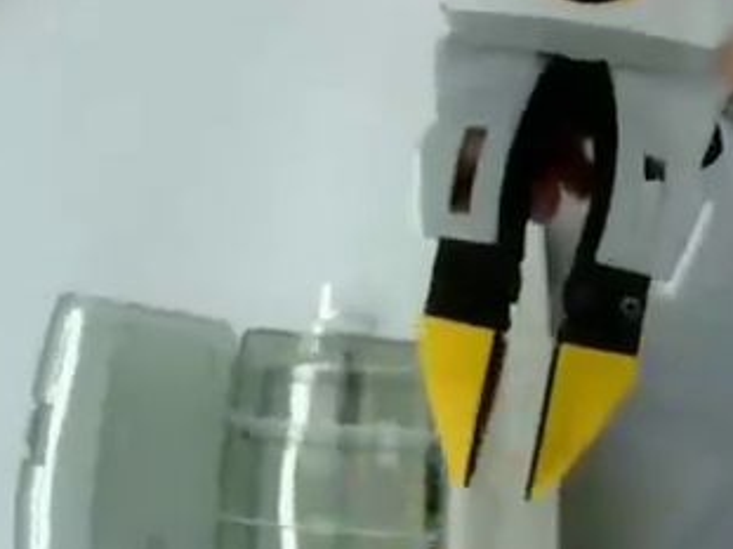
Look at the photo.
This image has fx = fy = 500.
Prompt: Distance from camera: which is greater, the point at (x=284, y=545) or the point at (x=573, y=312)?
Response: The point at (x=284, y=545) is farther.

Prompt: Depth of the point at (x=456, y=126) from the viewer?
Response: Close to 5.3in.

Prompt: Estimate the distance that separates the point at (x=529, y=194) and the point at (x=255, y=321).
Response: The distance is about 9.3in.

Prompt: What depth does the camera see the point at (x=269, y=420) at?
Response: I'd say 11.9in.

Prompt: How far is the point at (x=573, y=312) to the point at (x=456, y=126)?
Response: I'd say 2.4in.

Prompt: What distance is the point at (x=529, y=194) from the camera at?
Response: I'd estimate 5.6in.

